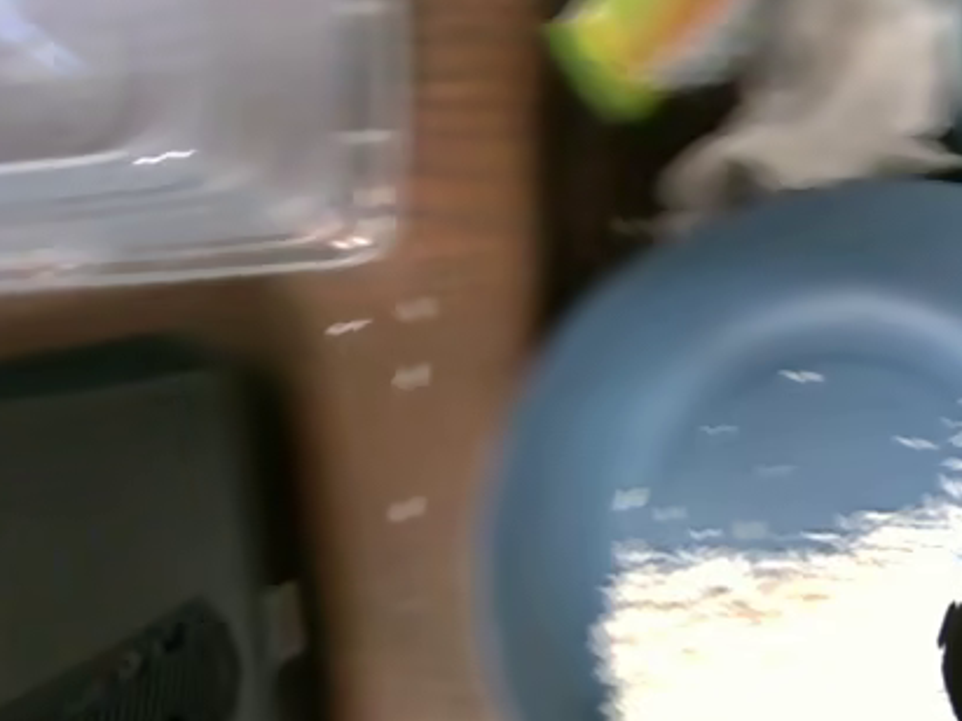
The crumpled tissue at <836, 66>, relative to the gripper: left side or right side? Right, I think.
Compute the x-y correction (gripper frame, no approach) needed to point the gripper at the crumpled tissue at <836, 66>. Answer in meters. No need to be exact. Move the gripper 0.07m to the right and 0.06m up.
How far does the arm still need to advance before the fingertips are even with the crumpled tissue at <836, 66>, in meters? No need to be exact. Something like 0.14m.
